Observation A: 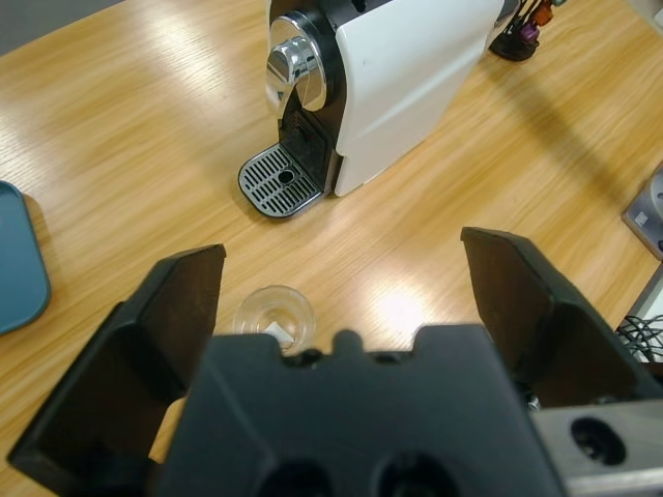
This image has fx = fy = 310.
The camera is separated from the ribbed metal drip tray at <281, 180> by 36.5 centimetres.
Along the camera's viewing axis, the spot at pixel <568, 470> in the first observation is 4.3 centimetres out.
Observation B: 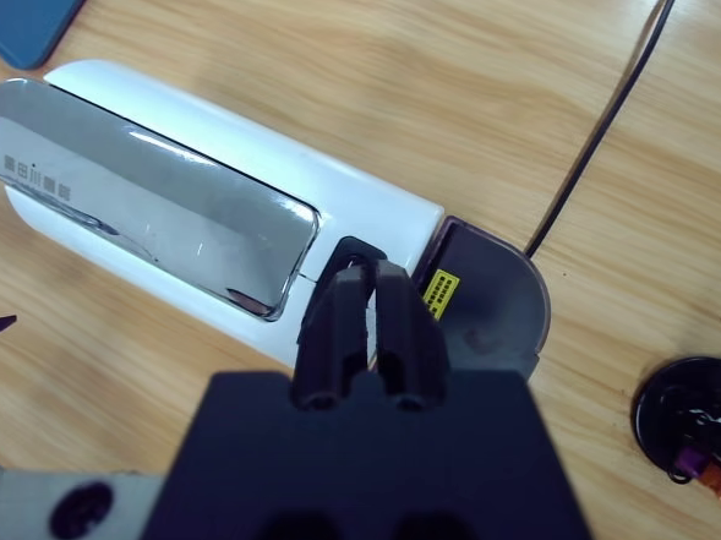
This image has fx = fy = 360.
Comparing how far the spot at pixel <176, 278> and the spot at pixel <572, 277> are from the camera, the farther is the spot at pixel <572, 277>.
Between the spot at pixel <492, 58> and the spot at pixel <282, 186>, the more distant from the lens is the spot at pixel <492, 58>.
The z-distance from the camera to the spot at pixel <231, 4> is 38.2 centimetres.
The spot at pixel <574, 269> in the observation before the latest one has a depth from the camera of 43.3 centimetres.
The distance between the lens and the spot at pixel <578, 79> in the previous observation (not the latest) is 53.4 centimetres.
